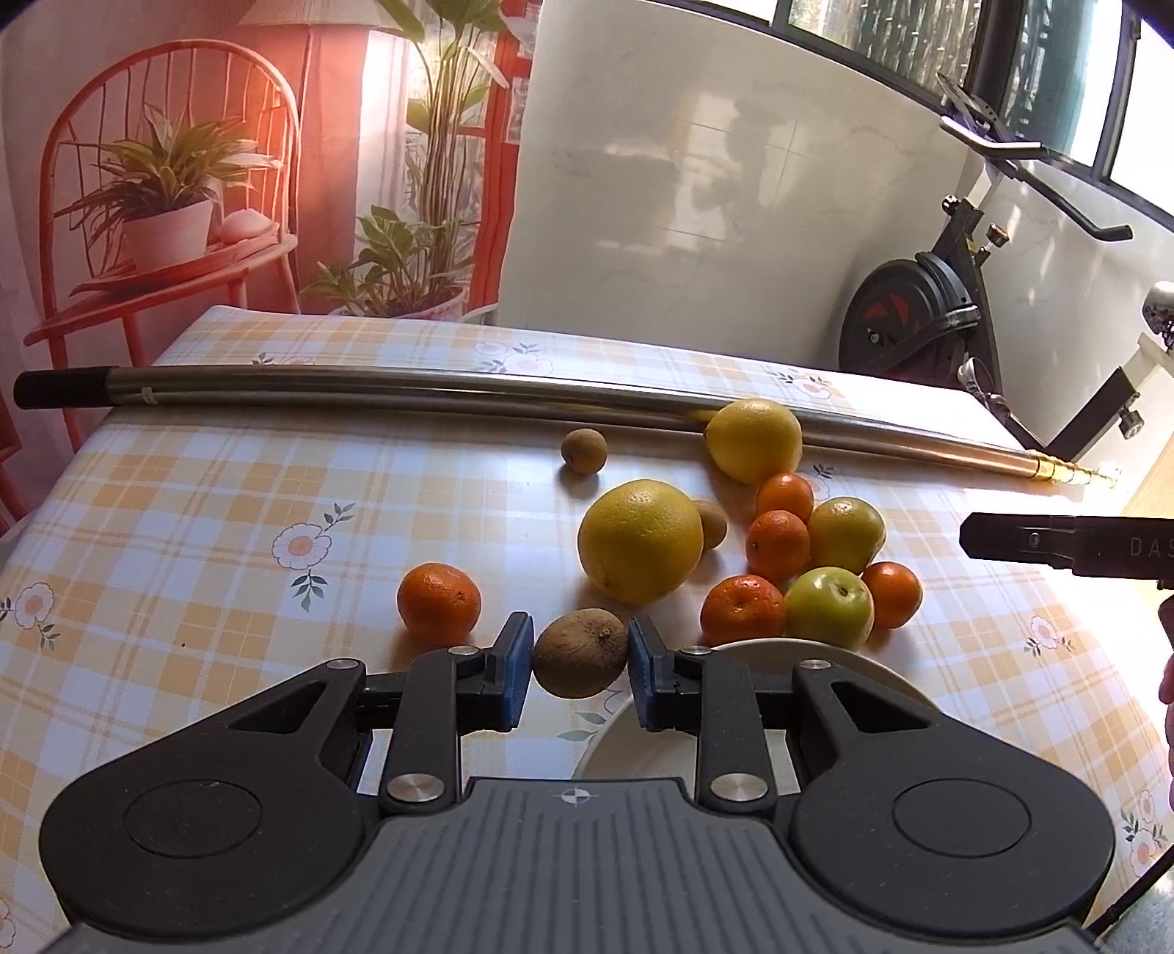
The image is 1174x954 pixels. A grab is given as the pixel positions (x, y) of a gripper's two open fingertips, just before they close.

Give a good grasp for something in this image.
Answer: [[536, 462], [624, 459]]

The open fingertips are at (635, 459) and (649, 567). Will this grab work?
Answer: No

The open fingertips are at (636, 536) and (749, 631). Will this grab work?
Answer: No

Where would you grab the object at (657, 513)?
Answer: [[578, 515], [696, 600]]

